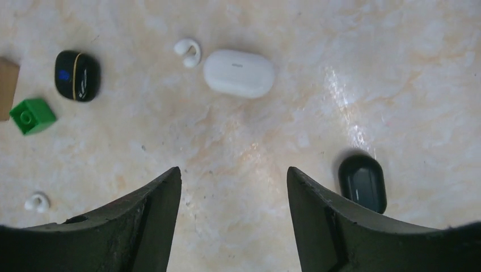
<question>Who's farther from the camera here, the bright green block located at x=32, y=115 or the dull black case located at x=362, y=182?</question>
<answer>The bright green block</answer>
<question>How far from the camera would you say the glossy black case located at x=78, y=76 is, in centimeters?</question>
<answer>~25.1 cm</answer>
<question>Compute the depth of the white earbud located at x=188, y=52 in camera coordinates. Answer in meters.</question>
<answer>~0.246 m</answer>
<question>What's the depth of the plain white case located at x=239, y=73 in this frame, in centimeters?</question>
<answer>~22.2 cm</answer>
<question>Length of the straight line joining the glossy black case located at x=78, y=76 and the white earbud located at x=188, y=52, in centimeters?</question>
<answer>~11.7 cm</answer>
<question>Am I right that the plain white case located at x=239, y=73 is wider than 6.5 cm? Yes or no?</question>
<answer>No</answer>
